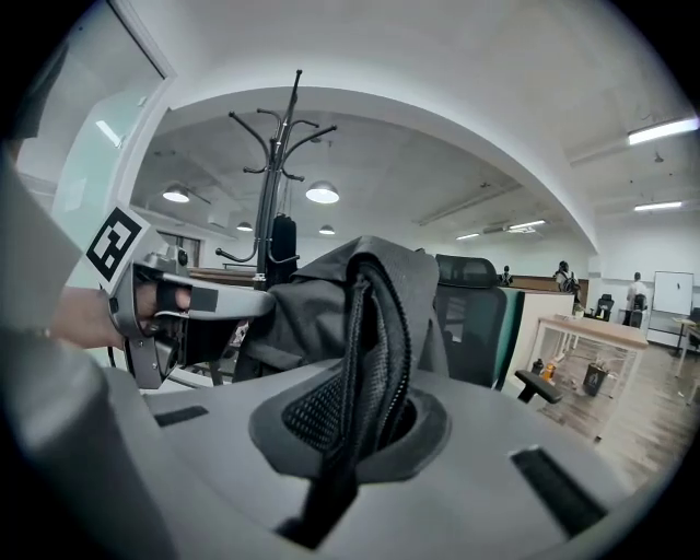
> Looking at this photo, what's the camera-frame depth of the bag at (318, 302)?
approximately 0.14 meters
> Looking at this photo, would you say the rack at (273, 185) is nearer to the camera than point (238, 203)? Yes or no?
yes
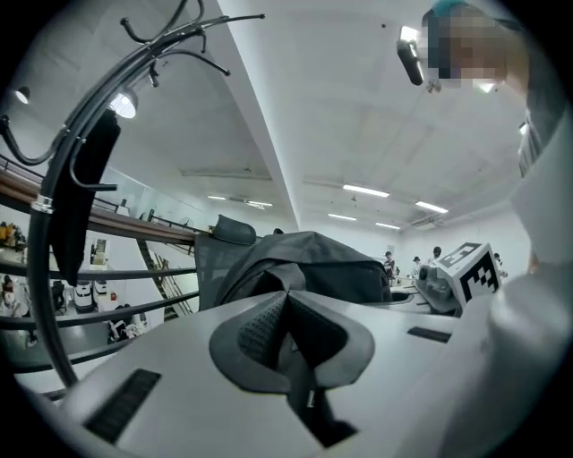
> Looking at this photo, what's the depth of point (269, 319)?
approximately 0.08 meters
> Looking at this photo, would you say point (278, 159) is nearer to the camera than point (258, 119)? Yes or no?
no
